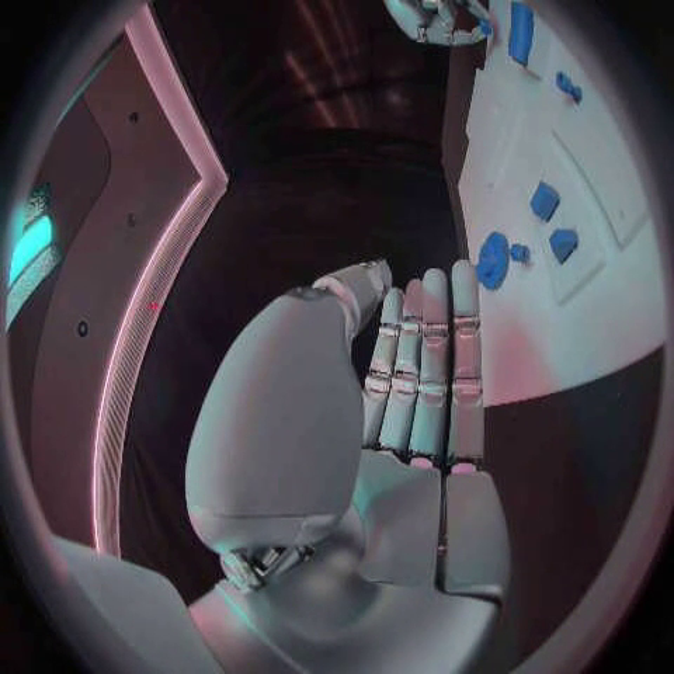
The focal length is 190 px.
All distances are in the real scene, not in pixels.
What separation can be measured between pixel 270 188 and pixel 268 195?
84 millimetres

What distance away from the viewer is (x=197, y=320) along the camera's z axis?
35.31 inches

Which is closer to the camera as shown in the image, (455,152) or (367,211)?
(455,152)

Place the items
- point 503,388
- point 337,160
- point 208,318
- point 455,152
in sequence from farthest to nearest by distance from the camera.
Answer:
point 337,160
point 208,318
point 455,152
point 503,388

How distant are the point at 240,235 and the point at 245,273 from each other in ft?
1.018

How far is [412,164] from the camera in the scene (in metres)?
1.104

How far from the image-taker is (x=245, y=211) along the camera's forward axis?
119.4cm

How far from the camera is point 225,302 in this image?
913 millimetres

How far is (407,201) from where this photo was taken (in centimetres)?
97.9

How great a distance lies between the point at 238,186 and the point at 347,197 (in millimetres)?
1110

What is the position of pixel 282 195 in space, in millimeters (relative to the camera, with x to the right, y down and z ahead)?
(-402, -797, 1173)

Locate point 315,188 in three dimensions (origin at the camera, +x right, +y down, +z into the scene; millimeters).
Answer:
(-165, -801, 1135)

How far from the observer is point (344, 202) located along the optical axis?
1.039 meters

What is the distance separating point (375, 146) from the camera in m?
1.159

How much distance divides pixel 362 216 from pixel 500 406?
101.6cm

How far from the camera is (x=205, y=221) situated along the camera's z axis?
124.1 cm

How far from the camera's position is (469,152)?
235mm

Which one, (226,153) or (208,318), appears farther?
(226,153)

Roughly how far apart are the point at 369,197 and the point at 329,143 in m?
0.683

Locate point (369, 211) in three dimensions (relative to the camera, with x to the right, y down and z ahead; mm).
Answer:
(174, -572, 988)

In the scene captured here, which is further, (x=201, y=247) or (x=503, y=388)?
(x=201, y=247)

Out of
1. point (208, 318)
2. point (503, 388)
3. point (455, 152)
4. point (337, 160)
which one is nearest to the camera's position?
point (503, 388)

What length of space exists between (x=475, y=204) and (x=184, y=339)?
128.9 centimetres
